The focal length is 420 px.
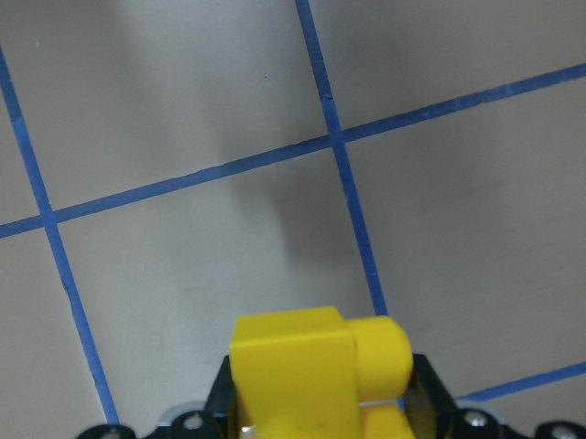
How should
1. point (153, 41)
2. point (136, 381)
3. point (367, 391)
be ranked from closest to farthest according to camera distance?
1. point (367, 391)
2. point (153, 41)
3. point (136, 381)

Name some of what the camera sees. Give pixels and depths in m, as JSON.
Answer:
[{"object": "yellow block", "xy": [302, 367], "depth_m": 0.128}]

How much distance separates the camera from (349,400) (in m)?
0.129

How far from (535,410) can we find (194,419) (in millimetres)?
357

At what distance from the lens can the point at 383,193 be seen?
1.118 ft

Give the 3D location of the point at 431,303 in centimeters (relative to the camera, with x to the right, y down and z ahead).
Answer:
(11.2, 6.7, 34.9)

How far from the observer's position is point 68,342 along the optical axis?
13.67 inches

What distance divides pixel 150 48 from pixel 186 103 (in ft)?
0.164

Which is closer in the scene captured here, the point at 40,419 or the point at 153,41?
the point at 153,41

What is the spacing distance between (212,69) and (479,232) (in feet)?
0.819

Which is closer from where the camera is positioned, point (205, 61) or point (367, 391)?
point (367, 391)

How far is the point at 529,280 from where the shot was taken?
0.349 meters

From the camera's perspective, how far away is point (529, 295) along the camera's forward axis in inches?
13.79

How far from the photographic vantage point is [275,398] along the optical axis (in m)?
0.128

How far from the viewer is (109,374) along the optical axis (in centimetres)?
35.0

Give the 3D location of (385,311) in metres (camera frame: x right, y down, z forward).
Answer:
(0.074, 0.074, 0.349)

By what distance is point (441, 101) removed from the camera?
336 mm

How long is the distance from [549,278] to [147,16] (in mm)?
383
